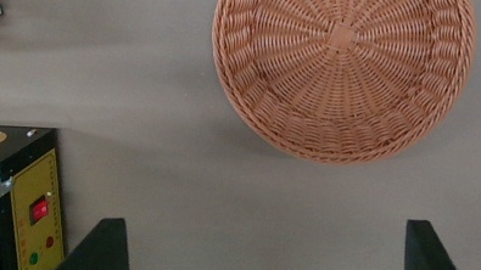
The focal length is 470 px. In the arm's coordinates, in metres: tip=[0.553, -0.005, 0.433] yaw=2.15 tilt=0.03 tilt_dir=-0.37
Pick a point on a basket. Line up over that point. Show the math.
Basket: at (344, 27)
Going straight down, the gripper lands at: (301, 55)
Gap right in the picture ~ 0.051 m
Gap up in the picture ~ 0.035 m
Picture right, in the arm's axes = (cos(yaw), sin(yaw)) = (cos(2.15), sin(2.15)) = (-0.547, 0.837)
Picture up, in the arm's axes = (-sin(yaw), cos(yaw)) = (-0.837, -0.547)
Move = gap right * picture right + gap up * picture up = 0.051 * (-0.547, 0.837) + 0.035 * (-0.837, -0.547) = (-0.057, 0.024) m
Goal = tip + move = (0.553, -0.005) + (-0.057, 0.024) = (0.496, 0.019) m
Distance to move = sqrt((-0.057)**2 + 0.024**2) = 0.062 m
Lined up before the move (within 0.02 m)? 0.062 >= 0.02, so no
